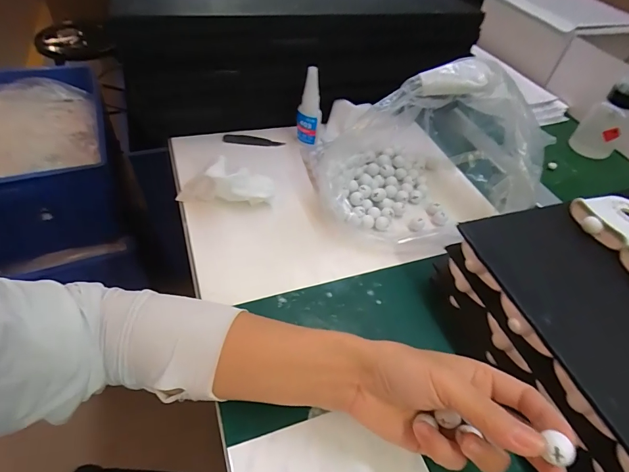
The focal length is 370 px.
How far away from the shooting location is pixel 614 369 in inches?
11.03

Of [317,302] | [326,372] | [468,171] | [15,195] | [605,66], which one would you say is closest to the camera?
[326,372]

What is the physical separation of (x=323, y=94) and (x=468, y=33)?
9.92 inches

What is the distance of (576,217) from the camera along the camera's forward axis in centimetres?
35.4

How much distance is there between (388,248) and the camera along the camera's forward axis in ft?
1.383

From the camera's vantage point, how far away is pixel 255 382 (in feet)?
0.874

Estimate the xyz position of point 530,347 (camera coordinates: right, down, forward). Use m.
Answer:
(0.171, 0.088, 0.295)

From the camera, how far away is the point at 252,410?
288 mm

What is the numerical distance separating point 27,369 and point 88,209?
2.754 feet

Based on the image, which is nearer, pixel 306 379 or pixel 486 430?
pixel 486 430

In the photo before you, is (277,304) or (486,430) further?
(277,304)

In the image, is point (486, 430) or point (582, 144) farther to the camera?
point (582, 144)

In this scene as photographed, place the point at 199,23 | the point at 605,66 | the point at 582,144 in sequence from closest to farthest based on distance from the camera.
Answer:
the point at 199,23
the point at 582,144
the point at 605,66

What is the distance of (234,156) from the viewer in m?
0.511

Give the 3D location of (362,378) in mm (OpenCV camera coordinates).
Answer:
(32, 96, 250)

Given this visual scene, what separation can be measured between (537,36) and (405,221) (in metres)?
0.771

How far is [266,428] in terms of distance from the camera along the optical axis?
0.937ft

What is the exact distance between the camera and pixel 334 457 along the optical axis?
0.279m

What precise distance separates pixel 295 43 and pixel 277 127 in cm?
12.2

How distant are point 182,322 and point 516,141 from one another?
1.261 feet

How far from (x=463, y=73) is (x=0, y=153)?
3.613ft

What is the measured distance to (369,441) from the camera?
0.286 meters

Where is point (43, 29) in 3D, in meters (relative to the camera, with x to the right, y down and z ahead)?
(-0.985, -0.749, 1.352)
